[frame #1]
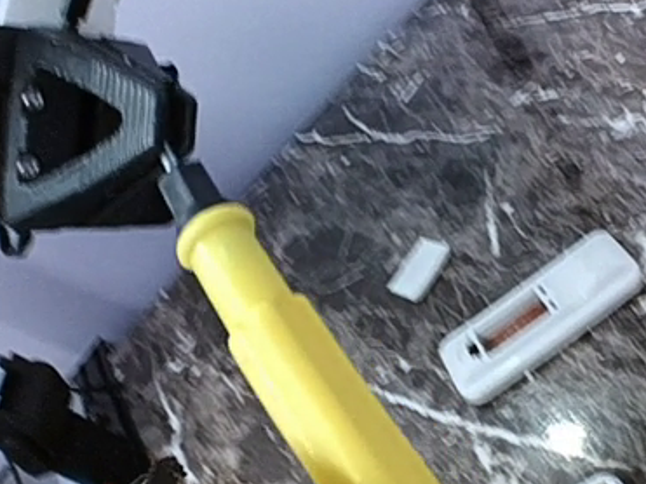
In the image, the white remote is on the right.
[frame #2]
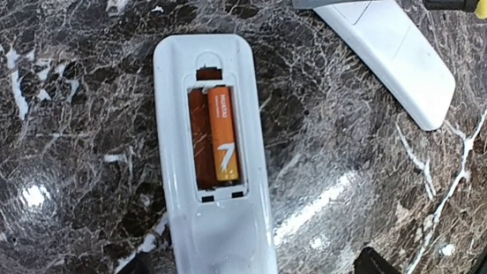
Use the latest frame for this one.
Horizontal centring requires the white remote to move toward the left.
